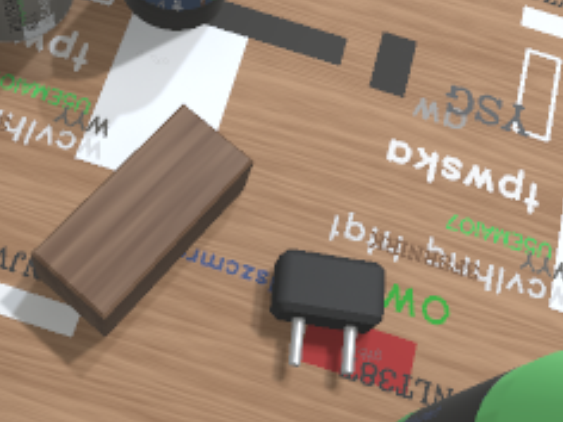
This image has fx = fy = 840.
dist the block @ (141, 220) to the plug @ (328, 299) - 7.1 cm
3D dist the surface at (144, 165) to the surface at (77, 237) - 3.5 cm
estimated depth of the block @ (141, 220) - 28.5 cm
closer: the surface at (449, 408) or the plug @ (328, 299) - The surface at (449, 408)
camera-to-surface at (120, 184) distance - 28.8 cm
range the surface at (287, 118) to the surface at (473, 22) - 9.9 cm
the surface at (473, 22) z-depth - 37.8 cm
